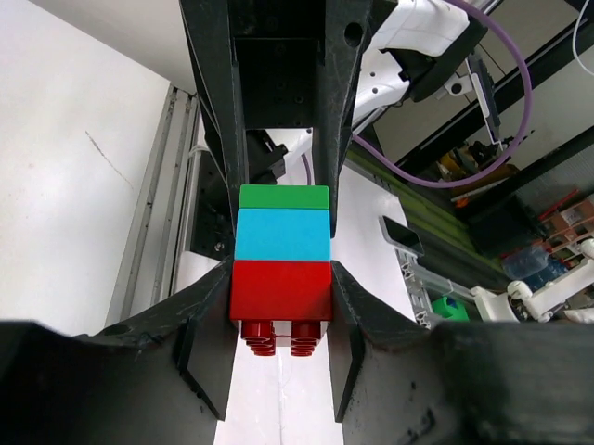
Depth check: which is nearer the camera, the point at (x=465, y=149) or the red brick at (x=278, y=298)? red brick at (x=278, y=298)
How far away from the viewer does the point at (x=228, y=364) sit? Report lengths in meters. 0.119
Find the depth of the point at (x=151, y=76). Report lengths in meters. 0.627
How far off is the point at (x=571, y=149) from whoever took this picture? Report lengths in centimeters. 363.9
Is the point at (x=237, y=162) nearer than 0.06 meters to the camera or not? no
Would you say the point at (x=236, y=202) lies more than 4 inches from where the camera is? yes
